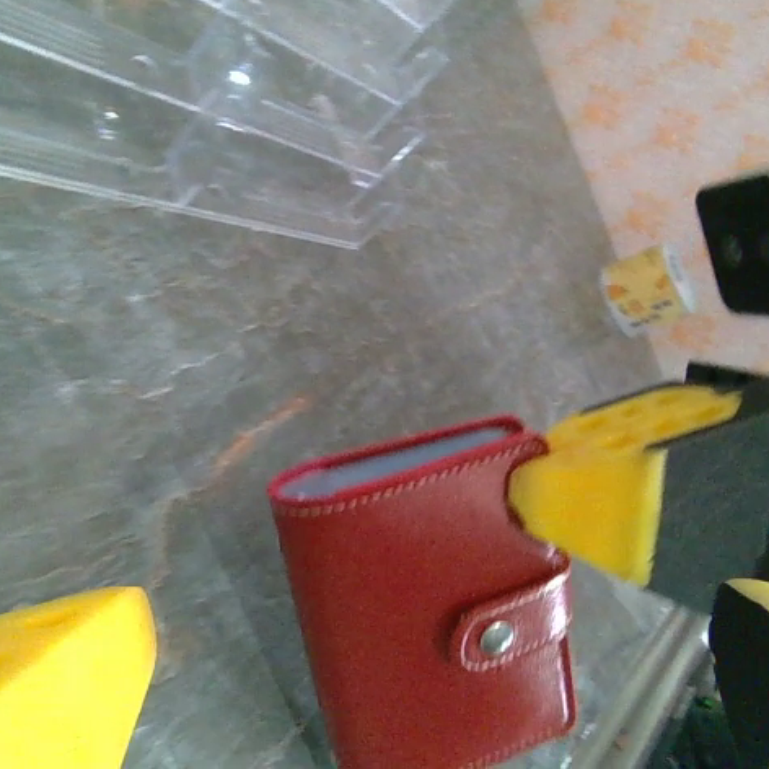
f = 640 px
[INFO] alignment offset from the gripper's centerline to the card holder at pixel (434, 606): right: 2 mm; down: 55 mm
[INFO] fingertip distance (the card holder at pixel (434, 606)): 78 mm
